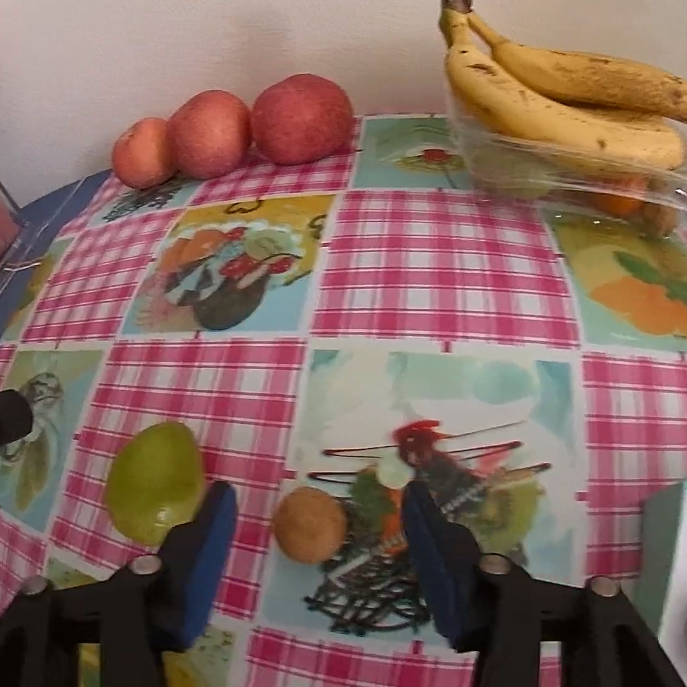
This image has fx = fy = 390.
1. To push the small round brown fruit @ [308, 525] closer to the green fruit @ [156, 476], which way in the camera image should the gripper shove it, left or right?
Left
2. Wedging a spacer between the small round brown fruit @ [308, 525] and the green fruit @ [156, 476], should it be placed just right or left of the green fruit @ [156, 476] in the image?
Right
